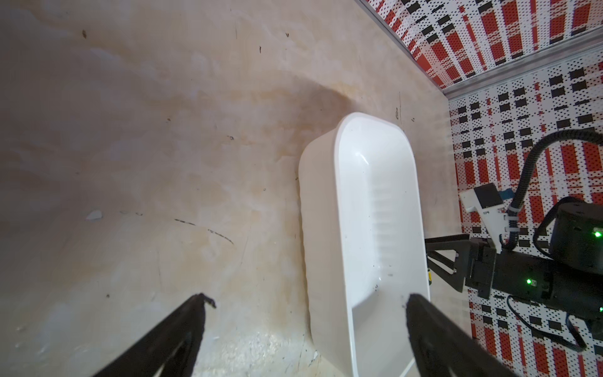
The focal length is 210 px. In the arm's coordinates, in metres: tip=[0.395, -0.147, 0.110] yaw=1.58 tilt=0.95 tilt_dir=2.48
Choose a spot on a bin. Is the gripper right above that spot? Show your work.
Bin: at (326, 202)
Going straight down, the gripper lands at: (221, 276)
Gap right in the picture ≈ 0.067 m
Gap up in the picture ≈ 0.055 m
Picture right, in the arm's axes = (cos(yaw), sin(yaw)) = (cos(1.58), sin(1.58)) = (-0.009, 1.000)
Picture up, in the arm's axes = (-sin(yaw), cos(yaw)) = (-1.000, -0.009)
Move = gap right × picture right + gap up × picture up = 0.067 × (-0.009, 1.000) + 0.055 × (-1.000, -0.009) = (-0.056, 0.067) m
New position = tip + move = (0.395, -0.147) + (-0.056, 0.067) = (0.339, -0.080) m
Distance to move = √((-0.056)² + 0.067²) = 0.087 m
Lined up (within 0.02 m)? 0.087 ≥ 0.02, so no
